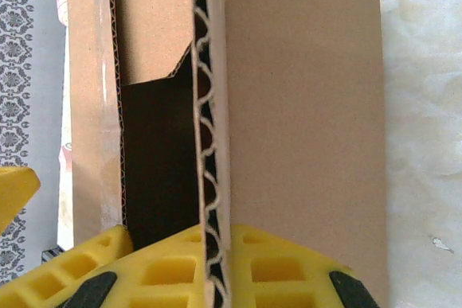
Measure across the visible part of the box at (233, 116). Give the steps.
True size ≈ 19.6 cm
Edges: (72, 120), (384, 113)
Size in the image = √((384 − 72)² + (120 − 113)²) = 312 px
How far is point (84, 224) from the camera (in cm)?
17.6
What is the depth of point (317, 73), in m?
0.142
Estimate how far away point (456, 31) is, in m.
0.200
